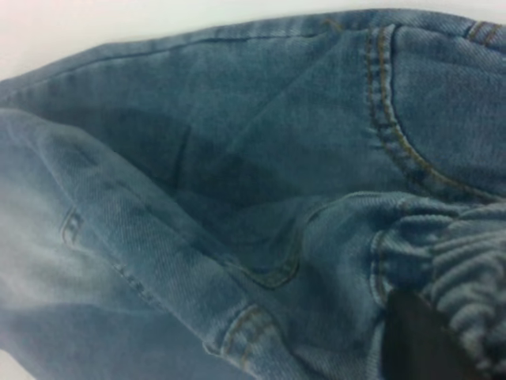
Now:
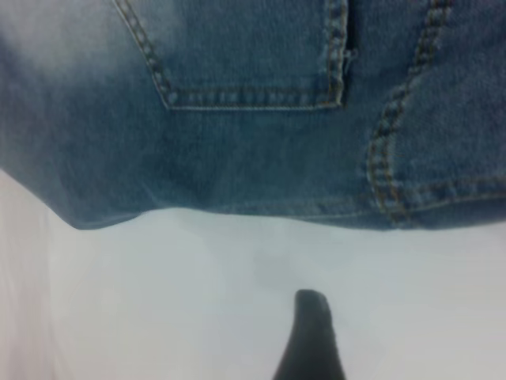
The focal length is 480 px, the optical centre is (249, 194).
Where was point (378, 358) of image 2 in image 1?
out of view
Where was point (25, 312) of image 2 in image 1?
out of view
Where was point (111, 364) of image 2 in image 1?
out of view
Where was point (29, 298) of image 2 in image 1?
out of view
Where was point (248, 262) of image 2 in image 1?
out of view
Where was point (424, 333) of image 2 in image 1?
out of view
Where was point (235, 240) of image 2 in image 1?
out of view
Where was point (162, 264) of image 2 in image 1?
out of view
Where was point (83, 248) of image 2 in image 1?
out of view
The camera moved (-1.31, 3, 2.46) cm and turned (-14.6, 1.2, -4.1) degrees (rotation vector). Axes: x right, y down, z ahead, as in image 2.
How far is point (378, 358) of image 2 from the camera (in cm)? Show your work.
Same point in image 1: out of view, so can't triangulate
Depth ≈ 27.9 cm
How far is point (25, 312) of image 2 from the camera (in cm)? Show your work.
Same point in image 1: out of view, so can't triangulate
Depth ≈ 50.8 cm
